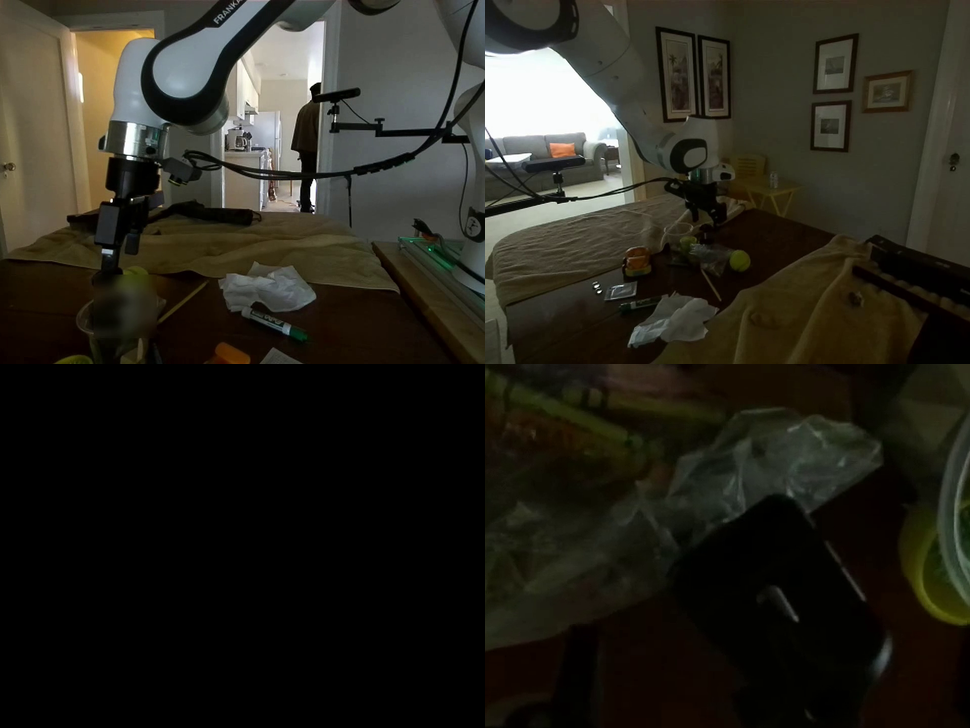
sensor-to-pixel (840, 471) distance = 222 millimeters.
the black clamp seen at (793, 621) depth estimate = 194 millimeters.
which nearer pixel (890, 667) vs pixel (572, 617) = Pixel (572, 617).
pixel (645, 677) ↔ the black clamp seen at (793, 621) distance = 141 millimeters.
